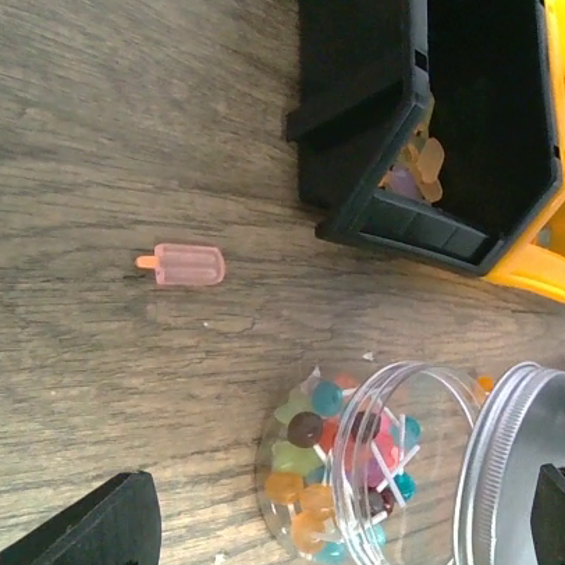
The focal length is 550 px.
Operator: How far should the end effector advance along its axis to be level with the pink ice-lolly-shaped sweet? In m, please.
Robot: ~0.119 m
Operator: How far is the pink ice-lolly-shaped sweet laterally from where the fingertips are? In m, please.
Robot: left 0.062 m
